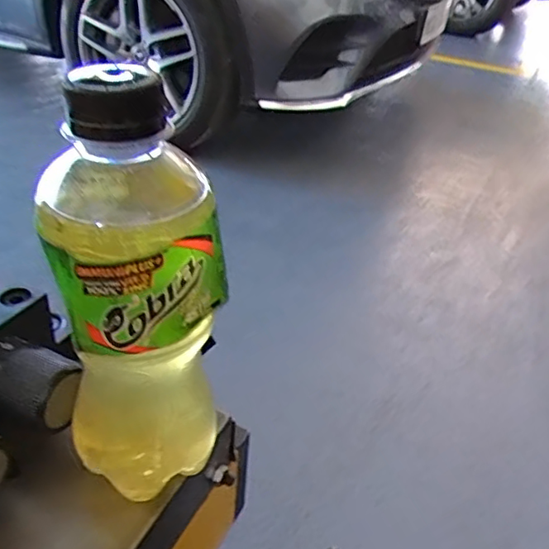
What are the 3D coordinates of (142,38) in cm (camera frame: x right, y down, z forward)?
(-50.9, -91.0, 223.5)

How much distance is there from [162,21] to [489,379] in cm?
172.9

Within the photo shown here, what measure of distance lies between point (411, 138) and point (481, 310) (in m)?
1.253

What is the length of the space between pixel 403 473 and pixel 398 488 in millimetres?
34

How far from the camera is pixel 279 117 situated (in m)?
2.316

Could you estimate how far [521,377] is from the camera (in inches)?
50.95

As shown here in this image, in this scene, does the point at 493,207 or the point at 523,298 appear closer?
the point at 523,298

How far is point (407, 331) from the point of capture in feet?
4.636

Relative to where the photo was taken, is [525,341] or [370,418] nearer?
[370,418]

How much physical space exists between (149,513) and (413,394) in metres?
1.074

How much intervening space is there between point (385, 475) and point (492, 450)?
0.223 m

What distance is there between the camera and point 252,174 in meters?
2.250

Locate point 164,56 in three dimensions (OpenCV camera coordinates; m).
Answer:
(-0.433, -0.862, 2.292)

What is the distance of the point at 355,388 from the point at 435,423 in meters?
0.177

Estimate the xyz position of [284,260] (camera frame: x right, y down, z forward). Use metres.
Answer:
(0.027, -0.039, 1.637)

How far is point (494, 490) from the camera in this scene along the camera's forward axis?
1.046 m

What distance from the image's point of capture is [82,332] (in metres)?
0.187

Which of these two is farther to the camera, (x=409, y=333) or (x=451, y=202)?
(x=451, y=202)

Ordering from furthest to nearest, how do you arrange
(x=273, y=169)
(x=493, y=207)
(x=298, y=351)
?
(x=273, y=169) > (x=493, y=207) > (x=298, y=351)

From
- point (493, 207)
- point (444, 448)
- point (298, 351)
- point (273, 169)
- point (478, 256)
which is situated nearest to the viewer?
point (444, 448)

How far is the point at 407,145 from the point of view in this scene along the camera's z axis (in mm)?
2544

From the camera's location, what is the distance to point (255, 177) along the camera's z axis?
2249 mm

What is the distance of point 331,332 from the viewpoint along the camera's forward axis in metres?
1.374
